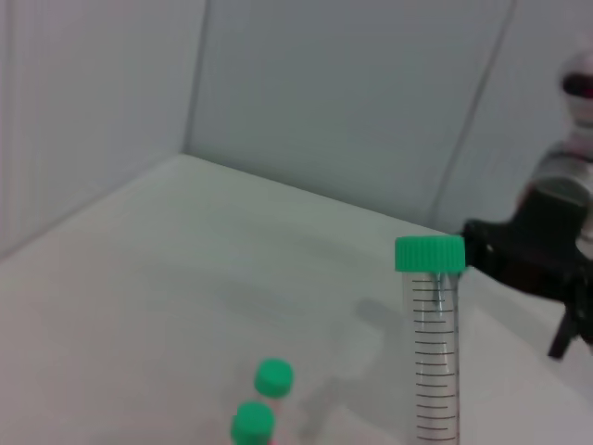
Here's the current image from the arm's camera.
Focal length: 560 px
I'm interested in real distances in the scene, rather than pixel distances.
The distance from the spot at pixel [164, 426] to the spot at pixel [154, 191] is 38.5 cm.
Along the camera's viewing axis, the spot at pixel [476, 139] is 77.6 cm out.
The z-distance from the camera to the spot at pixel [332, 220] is 77.9 cm.
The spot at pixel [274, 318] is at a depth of 55.1 cm.
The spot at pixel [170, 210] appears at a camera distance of 69.4 cm.
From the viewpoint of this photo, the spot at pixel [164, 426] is 40.7 cm away.
